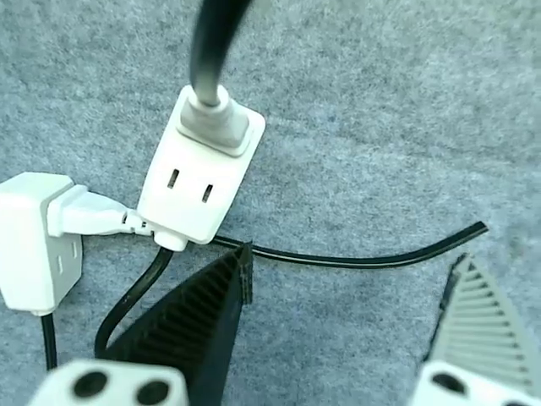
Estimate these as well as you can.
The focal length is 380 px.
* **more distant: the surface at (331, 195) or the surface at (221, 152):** The surface at (331, 195)
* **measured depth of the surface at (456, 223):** 14.5 centimetres
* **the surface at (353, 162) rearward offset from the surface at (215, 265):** 2.5 centimetres
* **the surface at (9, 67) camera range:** 13.7 centimetres
